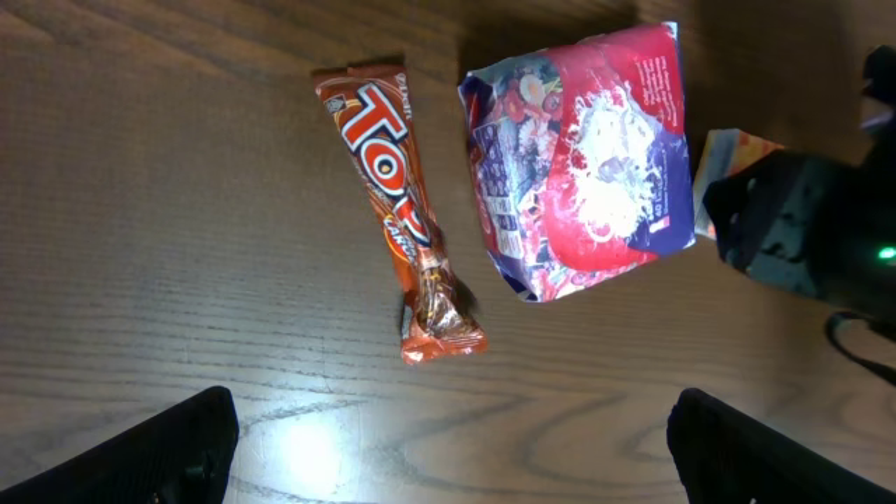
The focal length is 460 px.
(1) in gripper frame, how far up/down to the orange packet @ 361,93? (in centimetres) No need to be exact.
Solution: Shift 4 centimetres up.
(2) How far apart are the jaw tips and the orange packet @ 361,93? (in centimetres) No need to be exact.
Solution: Estimated at 19 centimetres.
